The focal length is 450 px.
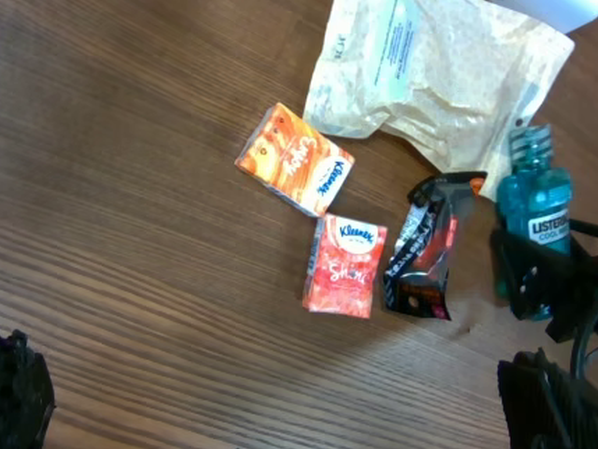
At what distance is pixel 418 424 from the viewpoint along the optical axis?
418mm

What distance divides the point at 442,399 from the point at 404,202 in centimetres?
18.9

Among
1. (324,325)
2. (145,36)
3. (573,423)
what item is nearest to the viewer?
(573,423)

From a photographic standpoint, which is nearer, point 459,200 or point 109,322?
point 109,322

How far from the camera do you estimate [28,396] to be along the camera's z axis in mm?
85

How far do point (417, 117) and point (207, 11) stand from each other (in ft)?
0.595

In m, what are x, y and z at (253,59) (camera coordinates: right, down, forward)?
(-0.035, -0.124, 0.336)

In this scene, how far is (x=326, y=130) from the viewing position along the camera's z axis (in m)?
0.357

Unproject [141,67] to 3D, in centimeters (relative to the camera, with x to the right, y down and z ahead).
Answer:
(-10.9, -10.9, 30.7)

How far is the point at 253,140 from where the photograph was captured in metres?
0.316

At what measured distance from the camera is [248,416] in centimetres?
35.5

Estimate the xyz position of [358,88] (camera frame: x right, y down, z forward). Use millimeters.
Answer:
(45, -102, 341)

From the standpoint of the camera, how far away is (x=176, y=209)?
323mm

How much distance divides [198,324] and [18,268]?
12.7 centimetres

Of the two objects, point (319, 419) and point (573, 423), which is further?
point (319, 419)

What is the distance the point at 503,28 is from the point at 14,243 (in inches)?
16.34

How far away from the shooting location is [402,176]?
1.283 ft

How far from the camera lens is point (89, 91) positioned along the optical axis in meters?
0.295

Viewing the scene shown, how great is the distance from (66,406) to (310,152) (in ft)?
0.804

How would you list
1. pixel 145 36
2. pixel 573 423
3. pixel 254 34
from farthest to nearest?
pixel 254 34
pixel 145 36
pixel 573 423

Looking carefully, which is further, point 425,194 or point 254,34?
point 425,194

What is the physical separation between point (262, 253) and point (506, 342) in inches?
10.58

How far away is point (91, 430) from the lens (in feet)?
1.023
